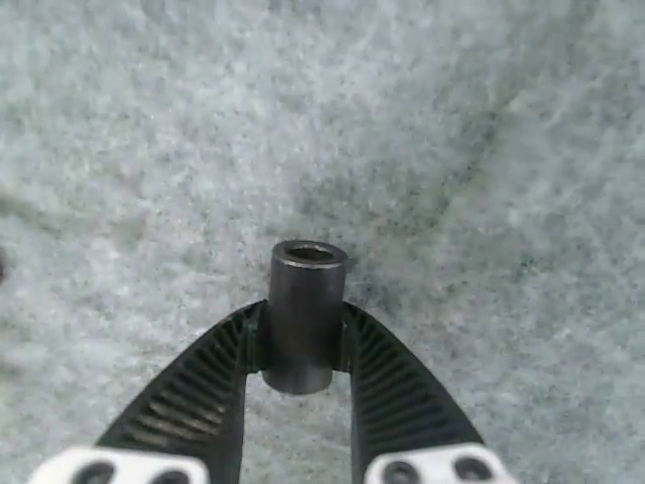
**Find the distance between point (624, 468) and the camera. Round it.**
about 0.15 meters

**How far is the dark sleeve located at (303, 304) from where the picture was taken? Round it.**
about 0.11 meters

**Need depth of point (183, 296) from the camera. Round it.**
about 0.13 meters

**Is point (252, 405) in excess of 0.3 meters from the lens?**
no

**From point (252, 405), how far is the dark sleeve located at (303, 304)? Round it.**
about 0.05 meters

